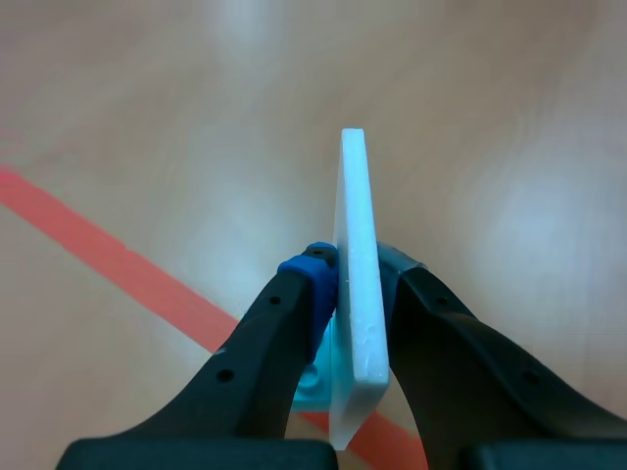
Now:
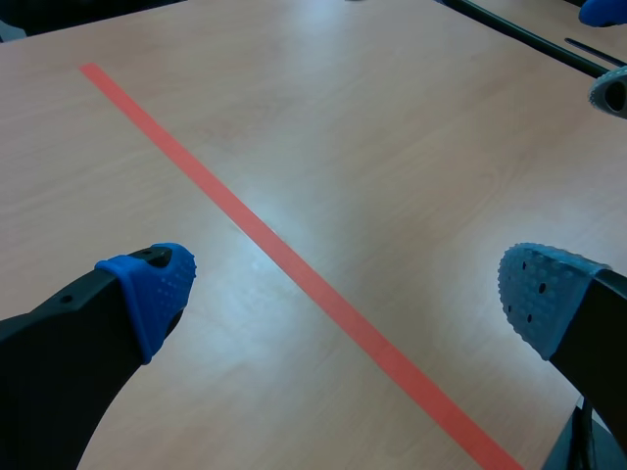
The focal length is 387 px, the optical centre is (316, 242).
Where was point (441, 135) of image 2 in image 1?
[438, 89]
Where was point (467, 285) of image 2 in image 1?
[562, 323]
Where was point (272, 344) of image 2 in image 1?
out of view
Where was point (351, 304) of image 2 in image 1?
[382, 416]
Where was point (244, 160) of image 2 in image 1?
[159, 199]
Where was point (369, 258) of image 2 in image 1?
hidden
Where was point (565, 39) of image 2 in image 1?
out of view
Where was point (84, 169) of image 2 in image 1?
out of view
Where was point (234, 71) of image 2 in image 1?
[128, 71]
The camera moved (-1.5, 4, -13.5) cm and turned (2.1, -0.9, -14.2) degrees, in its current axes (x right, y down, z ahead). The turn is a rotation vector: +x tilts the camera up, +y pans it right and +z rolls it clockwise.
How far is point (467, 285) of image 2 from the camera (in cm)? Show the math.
Match in image 1: (562, 323)
Lens distortion: small
With the camera's turn undone = (562, 323) rotated by (-2.1, 0.9, 14.2) degrees = (544, 399)
Disparity in y = 399 - 285 = 114 px
Pixels from centre = 399 - 242 = 157 px
Depth = (focal length * move down - pixels from centre * move ahead) / disparity = (387 * 4 - 157 * (-13.5)) / 114 = (1548 - (-2119.5)) / 114 = 3667.5 / 114 = 32.2 cm
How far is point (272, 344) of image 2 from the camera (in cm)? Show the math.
Match in image 1: out of view, so can't triangulate
Depth ≈ 27.6 cm
